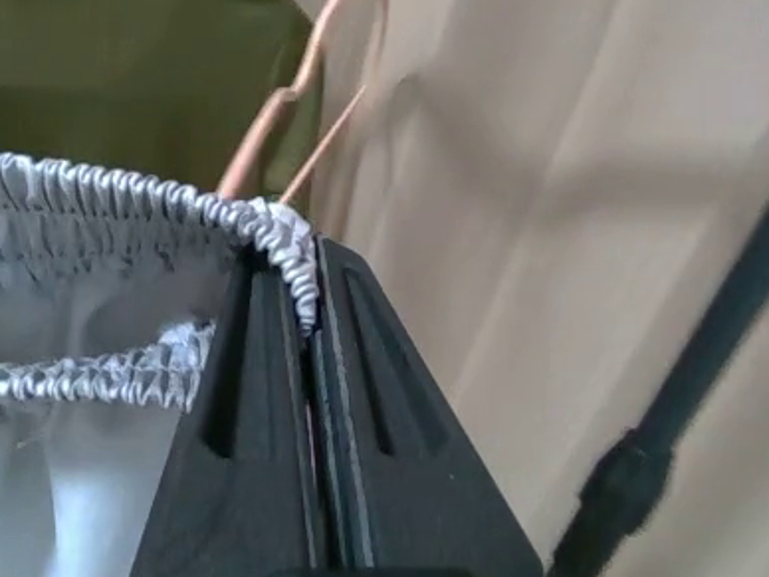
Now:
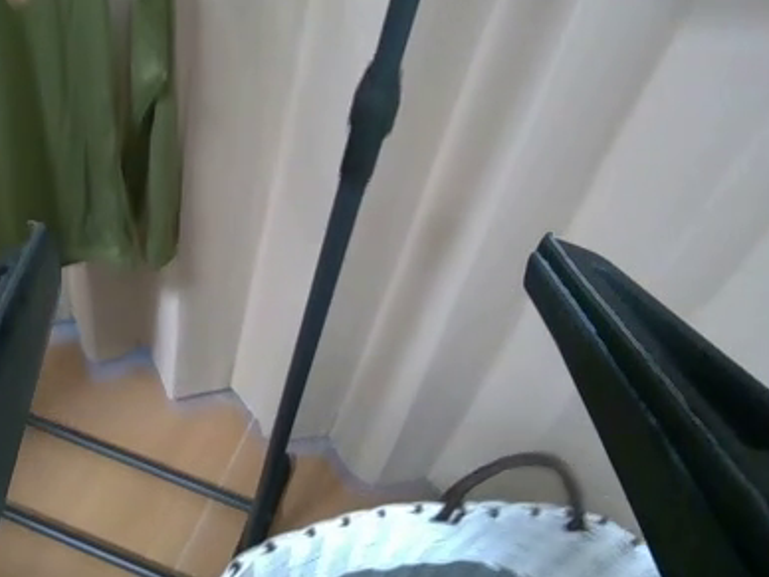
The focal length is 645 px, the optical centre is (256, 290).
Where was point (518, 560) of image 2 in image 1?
out of view
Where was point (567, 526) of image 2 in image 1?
out of view
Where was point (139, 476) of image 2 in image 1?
out of view
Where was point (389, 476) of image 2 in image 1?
out of view
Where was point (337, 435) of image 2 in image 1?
out of view
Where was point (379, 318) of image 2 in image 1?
out of view
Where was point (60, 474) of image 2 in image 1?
out of view
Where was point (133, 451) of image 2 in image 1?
out of view
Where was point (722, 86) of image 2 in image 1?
out of view
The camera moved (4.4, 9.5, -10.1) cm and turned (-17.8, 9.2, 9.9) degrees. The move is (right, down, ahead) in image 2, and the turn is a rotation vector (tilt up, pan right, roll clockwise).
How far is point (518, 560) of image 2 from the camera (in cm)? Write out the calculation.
In image 1: out of view, so can't triangulate
Depth by eye ≈ 65.5 cm
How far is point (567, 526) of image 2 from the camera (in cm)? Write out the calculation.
In image 1: out of view, so can't triangulate
Depth by eye ≈ 61.2 cm
